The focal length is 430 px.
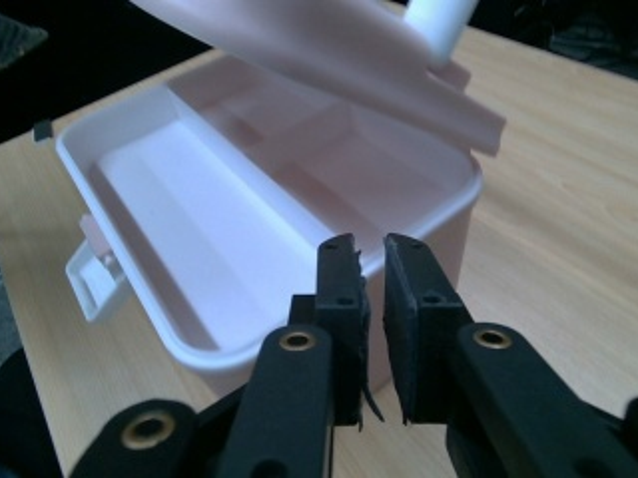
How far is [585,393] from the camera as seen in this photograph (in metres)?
0.249

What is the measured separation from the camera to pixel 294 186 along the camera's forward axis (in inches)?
9.70

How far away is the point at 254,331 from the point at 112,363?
176 millimetres

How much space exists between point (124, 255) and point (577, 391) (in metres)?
0.258

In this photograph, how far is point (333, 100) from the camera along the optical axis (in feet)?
0.894

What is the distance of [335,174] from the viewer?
249 millimetres

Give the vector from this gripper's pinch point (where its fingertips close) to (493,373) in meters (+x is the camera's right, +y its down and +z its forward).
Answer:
(0.012, 0.013, -0.052)

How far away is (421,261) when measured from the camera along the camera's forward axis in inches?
3.57

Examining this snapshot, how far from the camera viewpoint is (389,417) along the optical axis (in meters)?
0.256

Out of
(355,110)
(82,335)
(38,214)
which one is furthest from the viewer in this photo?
(38,214)

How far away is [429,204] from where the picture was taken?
0.222m

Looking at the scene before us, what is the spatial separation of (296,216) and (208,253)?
0.160 ft

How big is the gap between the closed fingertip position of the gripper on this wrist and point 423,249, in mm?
20

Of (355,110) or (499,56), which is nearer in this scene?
(355,110)

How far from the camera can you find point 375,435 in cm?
25.1

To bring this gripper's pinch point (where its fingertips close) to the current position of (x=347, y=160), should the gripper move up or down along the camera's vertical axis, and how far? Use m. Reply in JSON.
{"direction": "up", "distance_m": 0.053}

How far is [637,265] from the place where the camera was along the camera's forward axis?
0.298 metres

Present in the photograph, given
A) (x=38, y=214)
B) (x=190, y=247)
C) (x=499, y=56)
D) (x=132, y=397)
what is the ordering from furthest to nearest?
(x=499, y=56) > (x=38, y=214) > (x=132, y=397) > (x=190, y=247)

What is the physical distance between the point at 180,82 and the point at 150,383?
0.205 m

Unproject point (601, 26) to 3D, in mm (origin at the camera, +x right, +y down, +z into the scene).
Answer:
(1140, -859, 1698)

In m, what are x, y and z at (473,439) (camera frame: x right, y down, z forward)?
(0.024, 0.031, 0.067)

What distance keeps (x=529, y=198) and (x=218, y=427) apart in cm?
35.2

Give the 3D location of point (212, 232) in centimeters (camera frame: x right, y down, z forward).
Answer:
(-5.6, -0.4, 23.2)

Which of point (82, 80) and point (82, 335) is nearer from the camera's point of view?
point (82, 335)

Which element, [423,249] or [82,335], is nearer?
[423,249]

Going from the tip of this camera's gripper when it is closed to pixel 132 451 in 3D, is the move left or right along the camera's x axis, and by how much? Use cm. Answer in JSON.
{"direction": "left", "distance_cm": 3.5}
